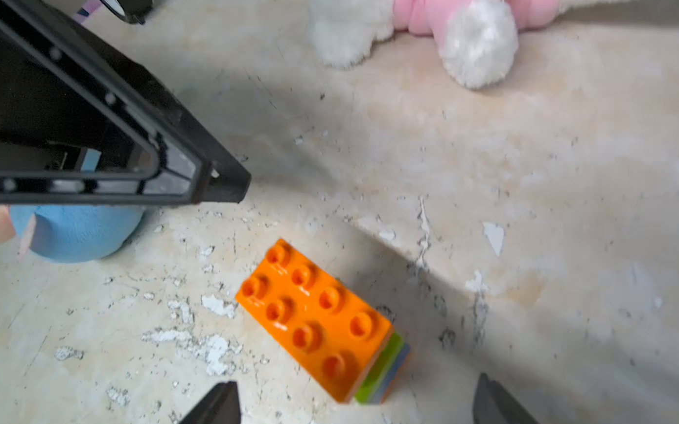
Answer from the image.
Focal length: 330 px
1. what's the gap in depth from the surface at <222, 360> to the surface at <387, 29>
My estimate is 5.7 cm.
